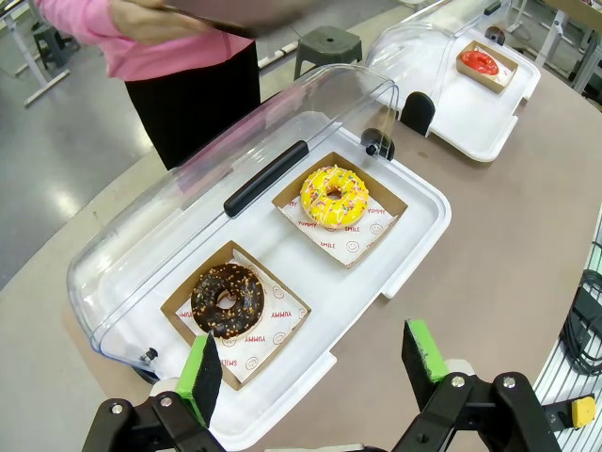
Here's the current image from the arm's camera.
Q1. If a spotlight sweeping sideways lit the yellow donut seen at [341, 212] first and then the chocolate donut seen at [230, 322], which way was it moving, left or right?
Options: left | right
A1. left

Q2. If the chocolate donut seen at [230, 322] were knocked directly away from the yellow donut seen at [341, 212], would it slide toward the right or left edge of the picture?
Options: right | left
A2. left

